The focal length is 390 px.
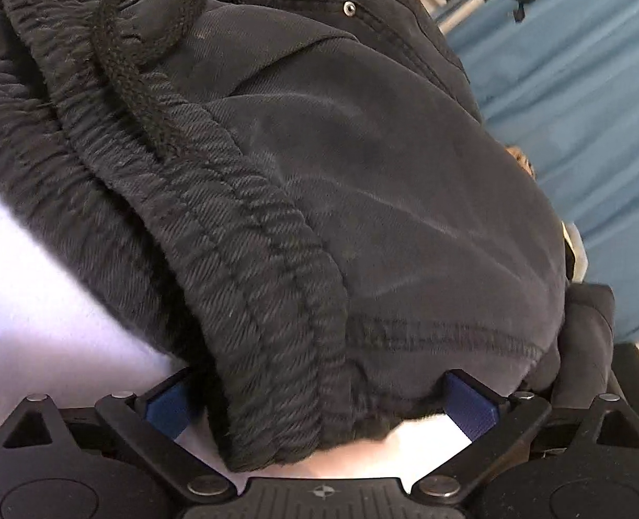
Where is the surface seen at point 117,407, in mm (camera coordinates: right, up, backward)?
(-48, -34, -79)

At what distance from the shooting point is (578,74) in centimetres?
103.7

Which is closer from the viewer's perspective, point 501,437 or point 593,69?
point 501,437

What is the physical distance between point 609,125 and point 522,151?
37.4 centimetres

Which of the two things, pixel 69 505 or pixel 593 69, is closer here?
pixel 69 505

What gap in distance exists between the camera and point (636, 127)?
103.6cm

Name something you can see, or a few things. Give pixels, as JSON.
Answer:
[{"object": "rivet", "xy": [347, 8]}, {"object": "black drawstring", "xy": [129, 69]}]

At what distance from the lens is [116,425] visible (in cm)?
7.3

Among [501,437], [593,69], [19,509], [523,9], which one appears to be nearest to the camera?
[19,509]

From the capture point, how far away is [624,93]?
996 millimetres

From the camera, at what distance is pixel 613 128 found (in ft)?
3.55

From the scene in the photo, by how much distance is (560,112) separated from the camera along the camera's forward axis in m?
1.13

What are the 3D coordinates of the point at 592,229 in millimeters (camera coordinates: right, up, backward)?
(1080, 134, -1297)

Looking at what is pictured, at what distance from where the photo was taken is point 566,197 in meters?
1.28

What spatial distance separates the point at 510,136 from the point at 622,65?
0.54m

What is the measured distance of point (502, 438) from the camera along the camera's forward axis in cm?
7.1

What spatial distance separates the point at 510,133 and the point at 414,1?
121.5 centimetres

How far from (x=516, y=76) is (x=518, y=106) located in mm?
110
